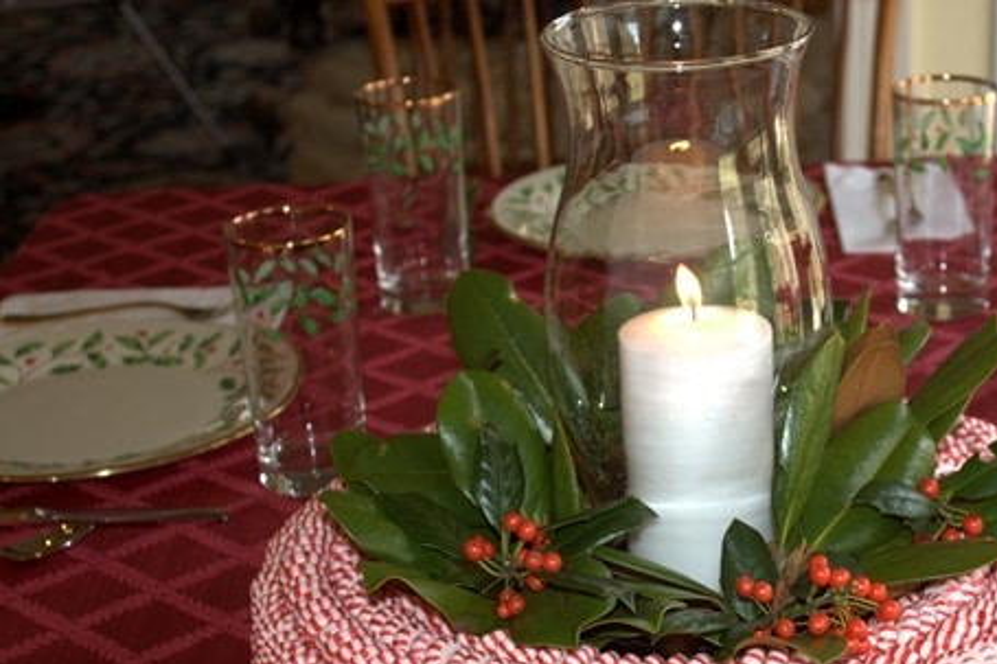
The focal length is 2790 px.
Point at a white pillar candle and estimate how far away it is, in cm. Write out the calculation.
Location: (697, 428)
Edge pixels: (686, 270), (697, 579)
Apparent span = √((697 - 686)² + (579 - 270)²) = 309 px
Physical span ≈ 15.5 cm
Depth = focal length · physical span / apparent span = 2790 · 15.5 / 309 = 140.0 cm
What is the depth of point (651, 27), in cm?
149.0
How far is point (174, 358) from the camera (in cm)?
187.9
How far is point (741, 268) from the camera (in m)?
1.408
